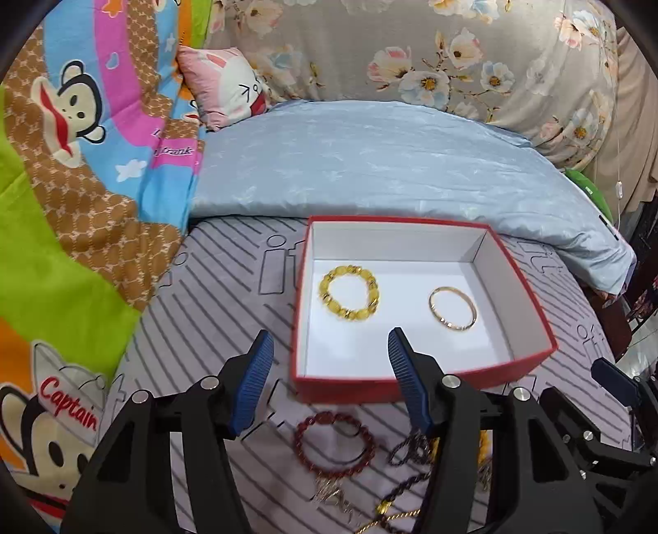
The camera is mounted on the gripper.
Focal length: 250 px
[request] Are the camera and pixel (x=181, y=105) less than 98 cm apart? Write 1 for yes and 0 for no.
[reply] 1
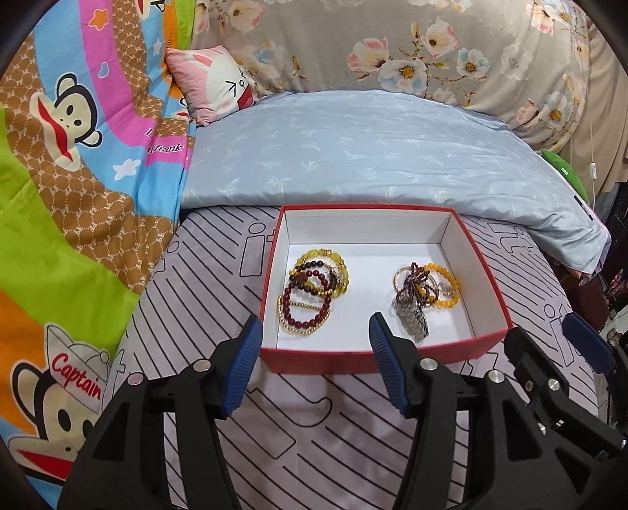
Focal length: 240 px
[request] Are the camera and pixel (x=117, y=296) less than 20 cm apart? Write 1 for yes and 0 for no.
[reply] 0
